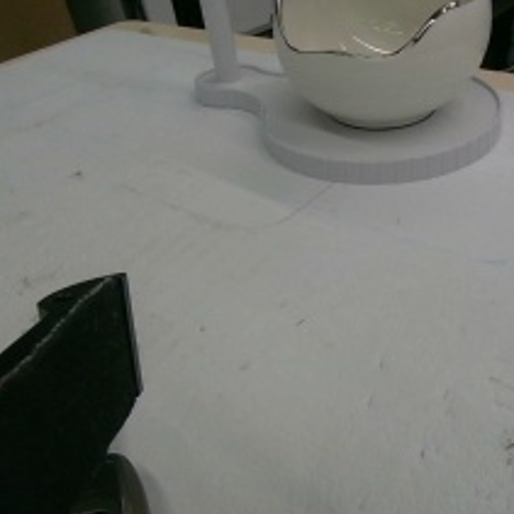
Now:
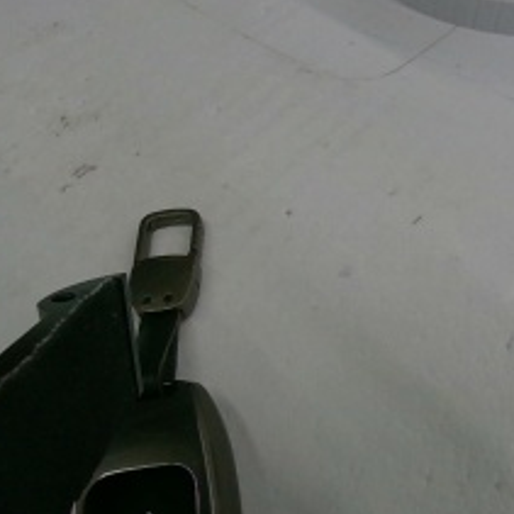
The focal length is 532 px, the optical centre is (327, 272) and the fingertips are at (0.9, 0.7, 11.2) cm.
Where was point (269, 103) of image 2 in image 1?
[189, 252]
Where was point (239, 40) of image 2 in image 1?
[167, 209]
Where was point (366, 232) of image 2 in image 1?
[262, 336]
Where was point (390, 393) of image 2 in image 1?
[278, 449]
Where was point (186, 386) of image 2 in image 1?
[112, 456]
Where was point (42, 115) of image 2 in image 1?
[8, 280]
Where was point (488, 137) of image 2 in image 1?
[356, 257]
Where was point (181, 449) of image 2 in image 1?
[104, 498]
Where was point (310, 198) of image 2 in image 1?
[219, 316]
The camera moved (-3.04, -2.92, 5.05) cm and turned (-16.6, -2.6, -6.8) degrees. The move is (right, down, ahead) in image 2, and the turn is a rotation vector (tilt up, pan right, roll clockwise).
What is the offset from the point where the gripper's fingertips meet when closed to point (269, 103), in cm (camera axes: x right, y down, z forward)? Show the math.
In image 1: (189, 252)
Lens distortion: small
Without the rotation = (189, 252) rotated by (16.6, 2.6, 6.8) degrees = (220, 77)
Disparity in x = 220 - 269 = -49 px
Pixels from centre = 220 - 327 = -107 px
Depth = (focal length * move right - pixels from centre * move ahead) / disparity = (532 * (-3.04) - (-107) * 5.05) / (-49) = (-1617.28 - (-540.35)) / (-49) = -1076.93 / (-49) = 22.0 cm
Right of the camera = (x - centre x) * depth / focal length = (269 - 327) * 22.0 / 532 = -2.4 cm
Down from the camera = (y - centre y) * depth / focal length = (103 - 272) * 22.0 / 532 = -7.0 cm
Offset = (right, down, depth) - fingertips = (-2.4, -7.0, 22.0) - (0.9, 0.7, 11.2) = (-3.3, -7.7, 10.8) cm
Between the fingers? no
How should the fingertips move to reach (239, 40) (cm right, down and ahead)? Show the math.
In image 1: (167, 209)
Lens distortion: small
Without the rotation = (167, 209) rotated by (16.6, 2.6, 6.8) degrees = (199, 25)
Disparity in x = 199 - 239 = -40 px
Pixels from centre = 199 - 327 = -128 px
Depth = (focal length * move right - pixels from centre * move ahead) / disparity = (532 * (-3.04) - (-128) * 5.05) / (-40) = (-1617.28 - (-646.4)) / (-40) = -970.88 / (-40) = 24.3 cm
Right of the camera = (x - centre x) * depth / focal length = (239 - 327) * 24.3 / 532 = -4.0 cm
Down from the camera = (y - centre y) * depth / focal length = (40 - 272) * 24.3 / 532 = -10.6 cm
Offset = (right, down, depth) - fingertips = (-4.0, -10.6, 24.3) - (0.9, 0.7, 11.2) = (-4.9, -11.3, 13.1) cm
Between the fingers? no
